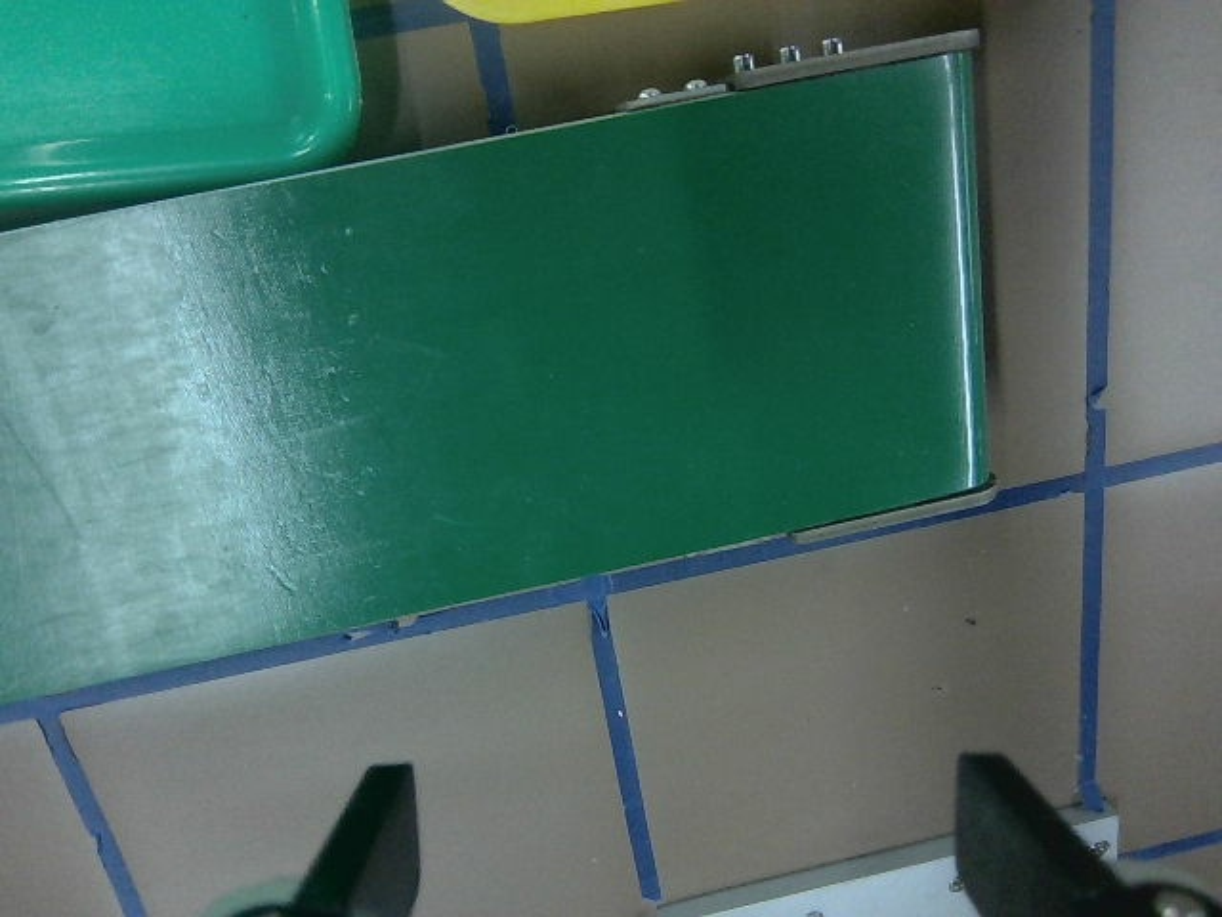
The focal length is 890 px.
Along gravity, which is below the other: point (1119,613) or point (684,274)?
point (1119,613)

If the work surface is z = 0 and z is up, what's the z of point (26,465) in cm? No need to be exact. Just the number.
7

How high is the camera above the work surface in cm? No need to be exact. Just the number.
35

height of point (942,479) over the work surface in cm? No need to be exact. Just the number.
7

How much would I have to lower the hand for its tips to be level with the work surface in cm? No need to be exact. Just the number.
22

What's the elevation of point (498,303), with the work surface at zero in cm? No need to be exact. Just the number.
7

